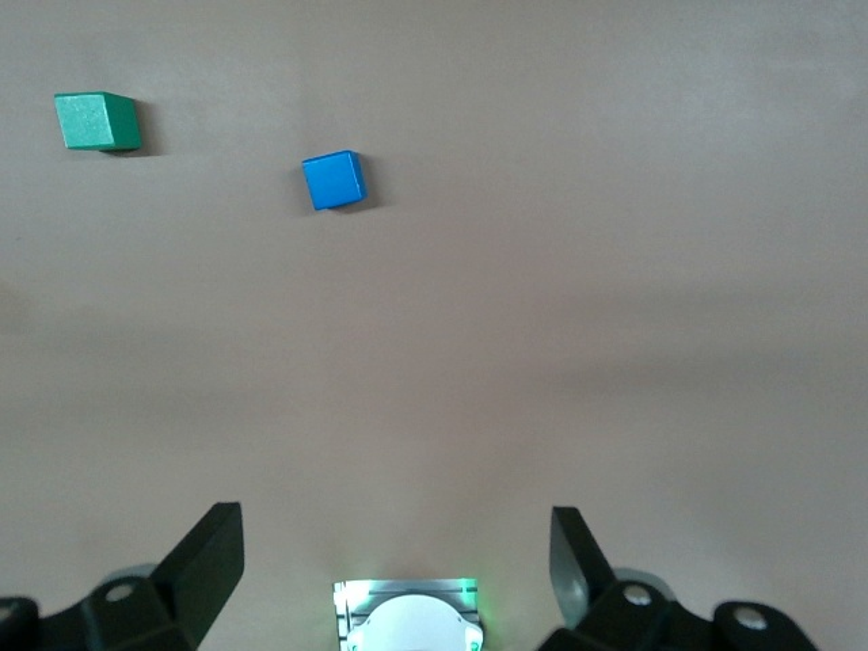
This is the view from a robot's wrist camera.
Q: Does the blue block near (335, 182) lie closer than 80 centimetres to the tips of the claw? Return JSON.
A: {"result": true}
